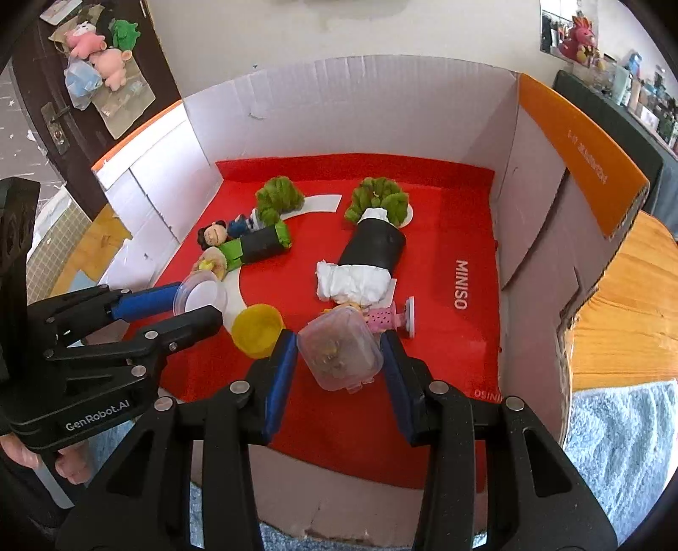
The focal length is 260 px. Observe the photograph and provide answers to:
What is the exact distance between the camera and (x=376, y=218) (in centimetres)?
15.7

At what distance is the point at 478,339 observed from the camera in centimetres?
12.0

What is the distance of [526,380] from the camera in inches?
3.36

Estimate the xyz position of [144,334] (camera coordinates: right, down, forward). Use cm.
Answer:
(-9.4, 3.1, 9.9)

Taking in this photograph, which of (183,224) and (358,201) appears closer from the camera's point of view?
(358,201)

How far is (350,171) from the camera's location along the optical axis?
0.663 ft

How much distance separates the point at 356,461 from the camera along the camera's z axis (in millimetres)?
94

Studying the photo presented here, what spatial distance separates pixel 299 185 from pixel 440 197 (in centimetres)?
11.9

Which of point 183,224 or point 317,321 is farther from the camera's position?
point 183,224

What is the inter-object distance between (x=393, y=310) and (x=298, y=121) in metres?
0.158

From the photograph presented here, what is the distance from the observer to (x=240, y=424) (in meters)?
0.062

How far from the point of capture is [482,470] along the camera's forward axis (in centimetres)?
7.6

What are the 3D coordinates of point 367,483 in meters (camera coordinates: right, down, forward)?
(0.013, 0.092, 0.085)

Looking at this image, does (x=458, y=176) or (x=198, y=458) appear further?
(x=458, y=176)

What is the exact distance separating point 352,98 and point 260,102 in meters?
0.076

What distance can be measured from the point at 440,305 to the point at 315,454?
0.332 ft

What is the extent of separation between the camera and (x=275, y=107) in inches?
6.84

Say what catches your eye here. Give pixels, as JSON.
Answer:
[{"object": "squarish clear tub", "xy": [339, 353]}]
